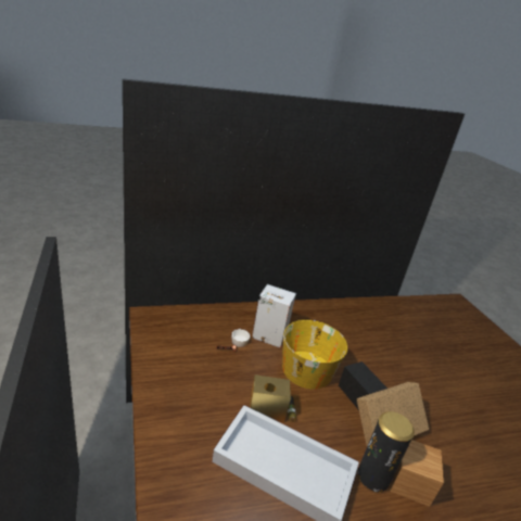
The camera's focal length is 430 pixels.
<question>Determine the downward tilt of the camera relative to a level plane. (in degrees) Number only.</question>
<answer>29</answer>
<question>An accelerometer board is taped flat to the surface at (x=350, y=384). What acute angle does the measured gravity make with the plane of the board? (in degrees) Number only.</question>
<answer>0</answer>
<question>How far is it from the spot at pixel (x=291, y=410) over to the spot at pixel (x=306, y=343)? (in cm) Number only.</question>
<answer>19.0</answer>
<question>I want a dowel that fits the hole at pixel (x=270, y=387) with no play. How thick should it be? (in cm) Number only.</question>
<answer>2.2</answer>
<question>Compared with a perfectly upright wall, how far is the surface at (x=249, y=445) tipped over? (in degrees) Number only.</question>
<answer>90</answer>
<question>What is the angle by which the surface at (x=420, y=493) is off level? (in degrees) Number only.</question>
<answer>90</answer>
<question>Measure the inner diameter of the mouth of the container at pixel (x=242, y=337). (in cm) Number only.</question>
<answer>3.7</answer>
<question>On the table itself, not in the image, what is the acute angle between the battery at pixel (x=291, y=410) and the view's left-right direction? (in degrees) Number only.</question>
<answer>89</answer>
